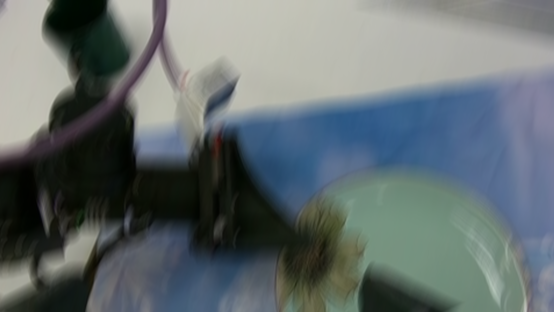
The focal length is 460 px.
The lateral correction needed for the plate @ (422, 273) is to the right.
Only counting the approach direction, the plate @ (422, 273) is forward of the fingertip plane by 13.7 cm.
